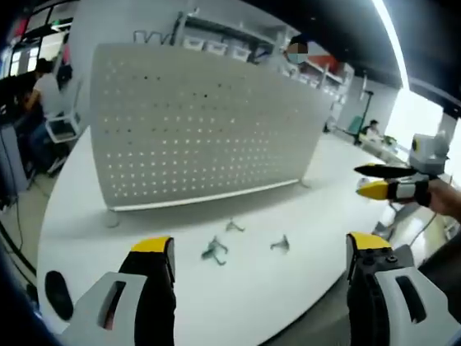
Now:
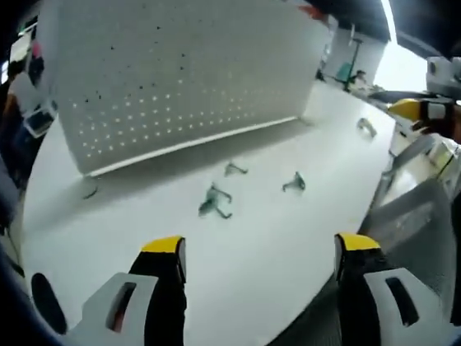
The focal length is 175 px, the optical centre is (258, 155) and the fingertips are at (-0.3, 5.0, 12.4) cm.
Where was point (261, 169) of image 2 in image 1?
[256, 229]
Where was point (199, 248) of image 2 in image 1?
[195, 286]
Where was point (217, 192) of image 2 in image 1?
[217, 244]
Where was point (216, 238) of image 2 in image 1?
[210, 281]
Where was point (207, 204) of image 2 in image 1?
[208, 253]
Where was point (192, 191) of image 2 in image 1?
[197, 240]
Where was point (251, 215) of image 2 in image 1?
[241, 266]
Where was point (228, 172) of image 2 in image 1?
[228, 229]
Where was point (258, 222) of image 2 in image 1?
[245, 271]
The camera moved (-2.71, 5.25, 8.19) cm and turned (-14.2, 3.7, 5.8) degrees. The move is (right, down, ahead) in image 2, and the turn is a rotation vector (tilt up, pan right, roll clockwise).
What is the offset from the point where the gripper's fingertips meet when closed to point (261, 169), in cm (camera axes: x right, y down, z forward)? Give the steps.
Same point in image 1: (256, 229)
Lens distortion: too large to triangulate
Depth ≈ 37.2 cm
Right of the camera = (x − centre x) × depth / focal length = (261 − 258) × 37.2 / 175 = 0.6 cm
Down from the camera = (y − centre y) × depth / focal length = (169 − 155) × 37.2 / 175 = 3.0 cm
Offset = (right, down, depth) − fingertips = (0.6, 3.0, 37.2) − (-0.3, 5.0, 12.4) = (0.9, -2.0, 24.8) cm
Is that point where the fingertips would close? no
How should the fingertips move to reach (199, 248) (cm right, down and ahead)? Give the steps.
Same point in image 1: (195, 286)
Lens distortion: too large to triangulate
Depth ≈ 20.6 cm
Right of the camera ≈ -8.0 cm
Down from the camera ≈ 12.7 cm
Offset = (right, down, depth) − fingertips = (-8.0, 12.7, 20.6) − (-0.3, 5.0, 12.4) = (-7.7, 7.7, 8.2) cm
Is that point where the fingertips would close? no
